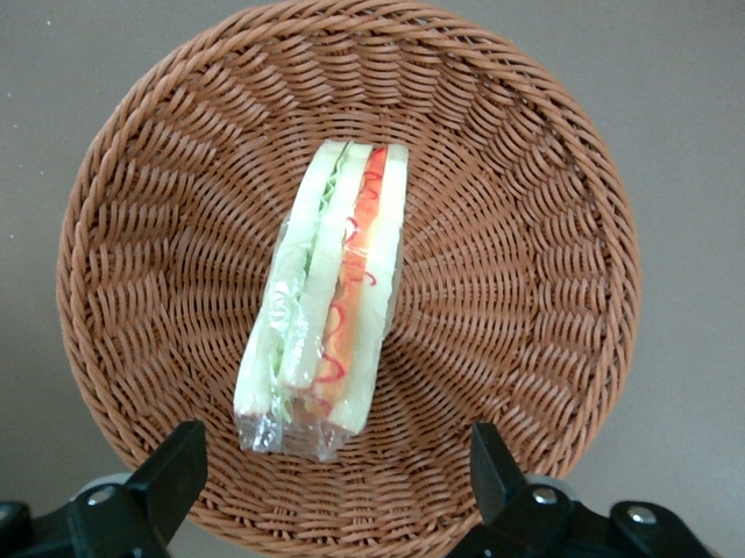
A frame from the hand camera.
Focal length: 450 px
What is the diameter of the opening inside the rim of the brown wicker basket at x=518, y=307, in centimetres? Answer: 27.1cm
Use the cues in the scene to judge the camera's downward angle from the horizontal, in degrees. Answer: 82 degrees
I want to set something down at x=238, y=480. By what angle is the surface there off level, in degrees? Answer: 56 degrees
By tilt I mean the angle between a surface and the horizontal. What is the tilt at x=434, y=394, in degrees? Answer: 4 degrees
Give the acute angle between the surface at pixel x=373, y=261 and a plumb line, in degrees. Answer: 61 degrees
